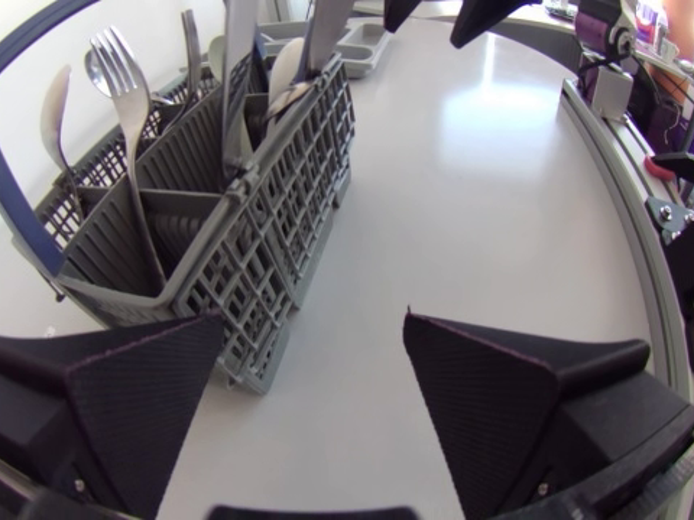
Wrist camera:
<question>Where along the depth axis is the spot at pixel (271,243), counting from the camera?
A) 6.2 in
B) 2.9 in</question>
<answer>A</answer>
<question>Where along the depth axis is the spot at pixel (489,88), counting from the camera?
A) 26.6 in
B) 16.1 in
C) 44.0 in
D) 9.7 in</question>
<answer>B</answer>
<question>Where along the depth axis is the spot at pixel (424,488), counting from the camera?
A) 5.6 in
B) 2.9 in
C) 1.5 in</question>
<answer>A</answer>
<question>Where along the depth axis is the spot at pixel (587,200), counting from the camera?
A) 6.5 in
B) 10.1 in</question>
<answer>B</answer>
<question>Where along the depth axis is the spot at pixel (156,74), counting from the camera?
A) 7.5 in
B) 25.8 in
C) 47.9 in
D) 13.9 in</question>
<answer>B</answer>
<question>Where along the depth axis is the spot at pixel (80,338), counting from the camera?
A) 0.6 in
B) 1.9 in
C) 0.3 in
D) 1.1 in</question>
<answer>B</answer>
